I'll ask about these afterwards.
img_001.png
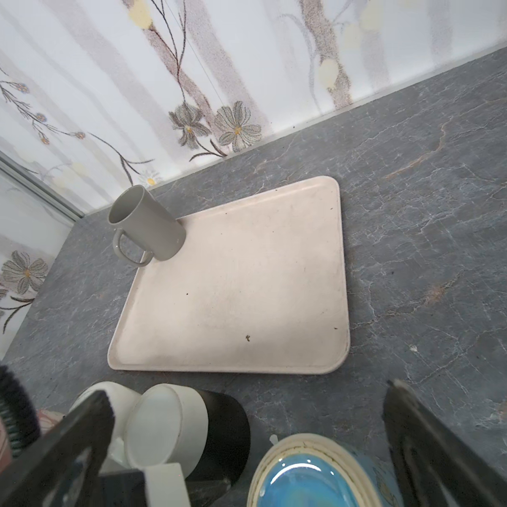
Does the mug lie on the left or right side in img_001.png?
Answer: left
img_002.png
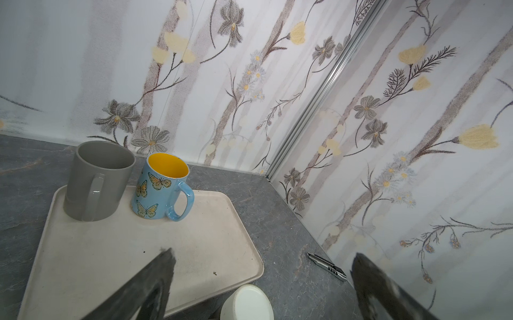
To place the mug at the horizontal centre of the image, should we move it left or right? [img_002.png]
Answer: right
